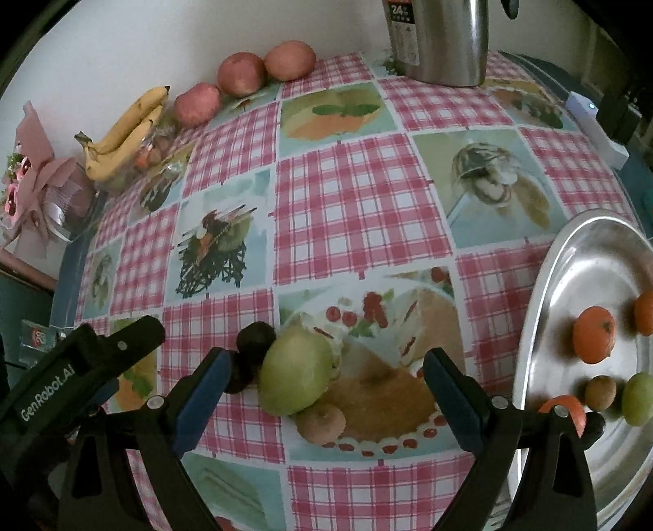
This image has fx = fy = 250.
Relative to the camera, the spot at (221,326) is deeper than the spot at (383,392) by 4.3 centimeters.
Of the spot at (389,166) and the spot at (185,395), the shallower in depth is the spot at (185,395).
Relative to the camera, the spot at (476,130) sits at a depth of 16.9 centimeters.
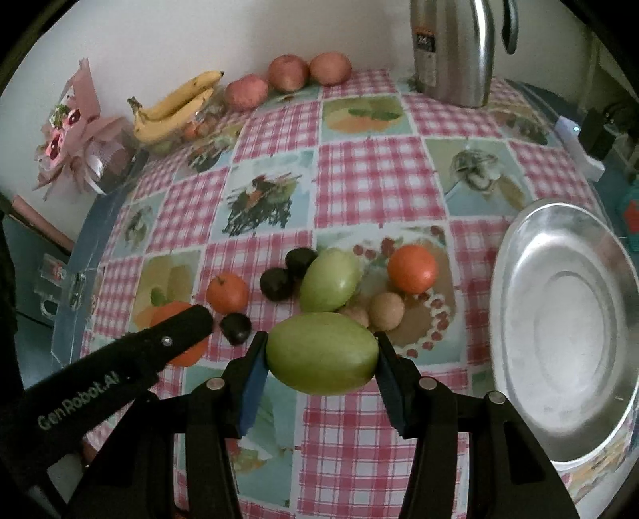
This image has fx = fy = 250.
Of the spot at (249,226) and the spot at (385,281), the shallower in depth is the spot at (385,281).
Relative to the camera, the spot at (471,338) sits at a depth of 15.2 centimeters.
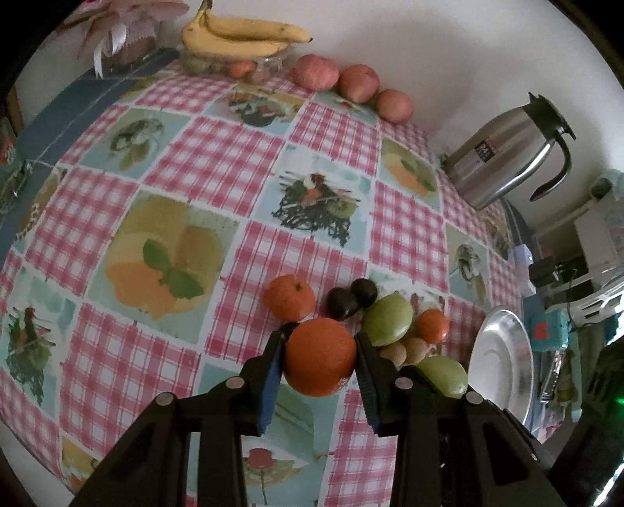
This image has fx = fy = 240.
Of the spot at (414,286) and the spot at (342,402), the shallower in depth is the spot at (342,402).
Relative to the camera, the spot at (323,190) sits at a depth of 25.0 centimeters.
